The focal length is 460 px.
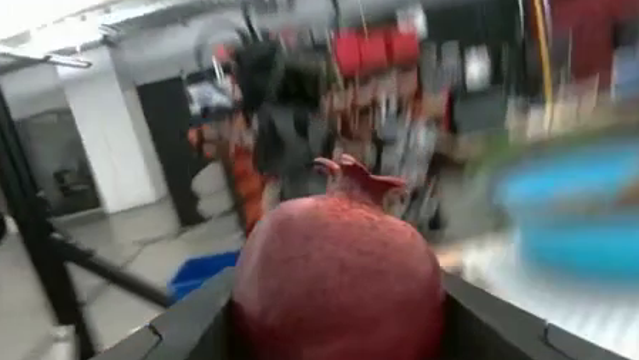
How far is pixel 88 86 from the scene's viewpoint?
4.544 m

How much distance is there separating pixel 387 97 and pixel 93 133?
3.543 metres

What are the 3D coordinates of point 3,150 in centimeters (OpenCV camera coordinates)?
(-40.9, -3.9, 56.0)

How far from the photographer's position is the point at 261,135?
1.358 ft

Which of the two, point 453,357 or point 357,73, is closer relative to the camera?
point 453,357

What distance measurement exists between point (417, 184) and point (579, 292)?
78.03 inches

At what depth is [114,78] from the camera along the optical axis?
179.73 inches

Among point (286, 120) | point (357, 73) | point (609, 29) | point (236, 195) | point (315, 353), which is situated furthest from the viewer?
point (609, 29)

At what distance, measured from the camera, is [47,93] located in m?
4.426

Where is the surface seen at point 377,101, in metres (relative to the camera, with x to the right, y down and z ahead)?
(0.276, -0.377, 2.281)

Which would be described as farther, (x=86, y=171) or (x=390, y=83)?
(x=86, y=171)

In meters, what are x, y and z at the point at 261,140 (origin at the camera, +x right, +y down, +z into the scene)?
(-0.054, -0.036, 0.415)

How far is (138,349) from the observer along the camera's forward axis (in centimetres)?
6.2

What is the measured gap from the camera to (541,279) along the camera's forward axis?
1.269 feet

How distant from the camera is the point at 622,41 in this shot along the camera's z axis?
12.306ft

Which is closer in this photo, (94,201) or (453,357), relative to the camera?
(453,357)

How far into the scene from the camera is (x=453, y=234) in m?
2.415

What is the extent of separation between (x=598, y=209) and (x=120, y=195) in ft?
16.268

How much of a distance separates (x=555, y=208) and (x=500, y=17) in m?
4.031

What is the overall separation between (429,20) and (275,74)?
3.773m

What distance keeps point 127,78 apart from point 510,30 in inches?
137.65

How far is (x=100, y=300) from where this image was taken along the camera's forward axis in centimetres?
318.5

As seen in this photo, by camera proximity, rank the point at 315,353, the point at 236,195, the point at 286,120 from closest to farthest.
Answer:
1. the point at 315,353
2. the point at 286,120
3. the point at 236,195
